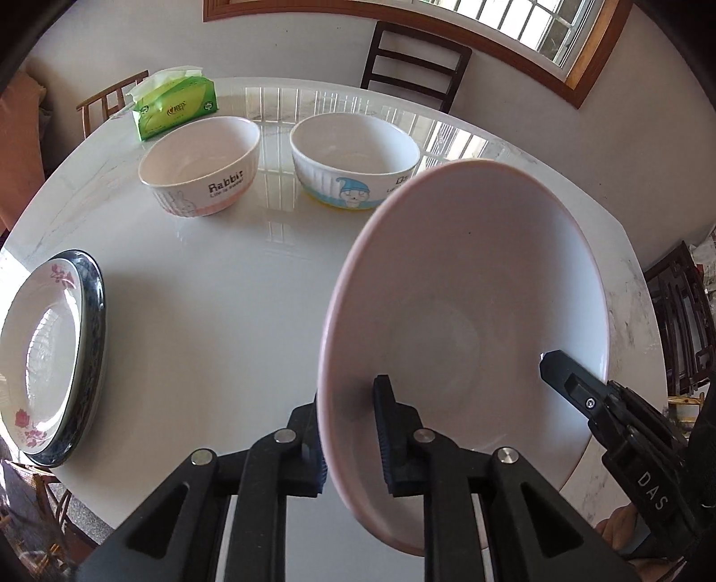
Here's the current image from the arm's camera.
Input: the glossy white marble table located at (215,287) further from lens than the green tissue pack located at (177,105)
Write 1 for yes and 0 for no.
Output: 0
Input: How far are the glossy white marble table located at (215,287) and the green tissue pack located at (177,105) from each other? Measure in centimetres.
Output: Approximately 32.8 cm.
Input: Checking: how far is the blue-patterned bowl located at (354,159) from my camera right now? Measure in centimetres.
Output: It's roughly 25.2 cm from the lens.
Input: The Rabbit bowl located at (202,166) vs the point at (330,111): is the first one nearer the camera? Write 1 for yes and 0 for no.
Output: 1
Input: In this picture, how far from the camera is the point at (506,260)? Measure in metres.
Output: The camera is 0.124 m from the point at (506,260).
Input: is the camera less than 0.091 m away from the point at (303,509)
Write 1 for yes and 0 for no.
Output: 0
